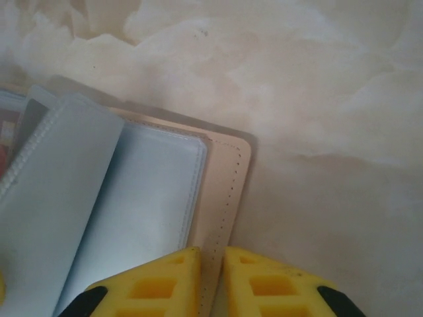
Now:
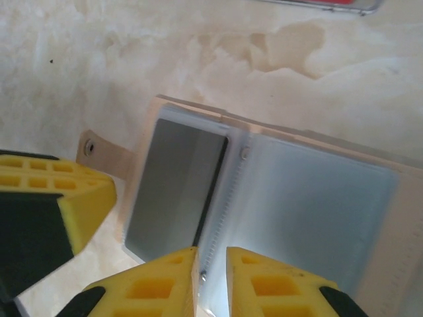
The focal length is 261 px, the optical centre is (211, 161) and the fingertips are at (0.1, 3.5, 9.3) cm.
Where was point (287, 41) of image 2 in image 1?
[106, 4]
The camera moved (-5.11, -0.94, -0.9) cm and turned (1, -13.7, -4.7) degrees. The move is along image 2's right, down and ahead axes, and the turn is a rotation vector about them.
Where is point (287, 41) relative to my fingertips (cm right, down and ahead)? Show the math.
In image 1: (106, 4)
Lens distortion: small
Corrected for the turn = (106, 4) rotated by (-1, 13.7, 4.7) degrees = (186, 14)
Shift in x = 186 - 287 = -101 px
Pixels from centre = 186 - 211 = -25 px
Depth = (focal length * move right - pixels from centre * move ahead) / shift = (261 * (-5.11) - (-25) * (-0.9)) / (-101) = (-1333.71 - 22.5) / (-101) = -1356.21 / (-101) = 13.4 cm
Right of the camera = (x - centre x) * depth / focal length = (287 - 211) * 13.4 / 261 = 3.9 cm
Down from the camera = (y - centre y) * depth / focal length = (41 - 161) * 13.4 / 261 = -6.2 cm
Offset = (right, down, depth) - fingertips = (3.9, -6.2, 13.4) - (0.1, 3.5, 9.3) = (3.8, -9.7, 4.1) cm
Would closing now pinch that exact spot? no
